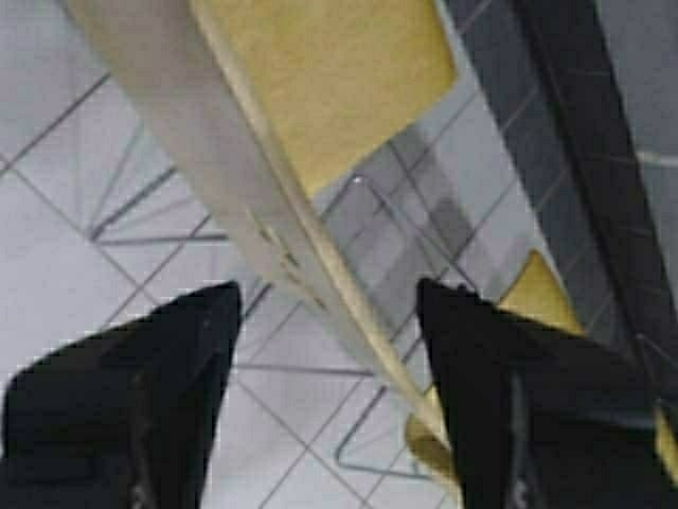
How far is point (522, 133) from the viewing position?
157.6 cm

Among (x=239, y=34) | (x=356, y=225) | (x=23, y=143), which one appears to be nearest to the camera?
(x=239, y=34)

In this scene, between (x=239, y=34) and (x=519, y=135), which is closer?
(x=239, y=34)

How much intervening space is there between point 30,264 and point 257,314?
40.1 centimetres

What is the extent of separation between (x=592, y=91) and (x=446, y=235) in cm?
48.0

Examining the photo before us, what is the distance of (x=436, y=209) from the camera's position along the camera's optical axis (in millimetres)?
1471

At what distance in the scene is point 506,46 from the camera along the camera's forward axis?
147.1cm

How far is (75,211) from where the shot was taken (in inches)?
40.72

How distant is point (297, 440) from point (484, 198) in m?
0.660

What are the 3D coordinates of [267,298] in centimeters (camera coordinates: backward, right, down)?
(-127.4, -13.0, 4.2)

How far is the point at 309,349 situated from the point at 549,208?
2.431ft

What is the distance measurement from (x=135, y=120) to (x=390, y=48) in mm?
444

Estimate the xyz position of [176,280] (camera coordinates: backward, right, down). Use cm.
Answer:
(-115.8, -26.8, 0.9)

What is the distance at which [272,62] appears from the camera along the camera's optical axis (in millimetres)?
711

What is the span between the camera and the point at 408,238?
1.456 metres

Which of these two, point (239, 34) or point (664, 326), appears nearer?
point (239, 34)

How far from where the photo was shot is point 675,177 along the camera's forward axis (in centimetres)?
162.8

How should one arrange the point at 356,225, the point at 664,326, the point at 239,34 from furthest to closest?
1. the point at 664,326
2. the point at 356,225
3. the point at 239,34

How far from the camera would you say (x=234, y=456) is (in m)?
1.354

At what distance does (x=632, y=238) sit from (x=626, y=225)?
0.155 ft

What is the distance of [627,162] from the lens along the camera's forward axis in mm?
1685

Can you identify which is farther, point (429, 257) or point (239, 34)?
point (429, 257)

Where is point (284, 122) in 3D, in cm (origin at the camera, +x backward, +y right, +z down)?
(-73.6, -5.7, -16.0)
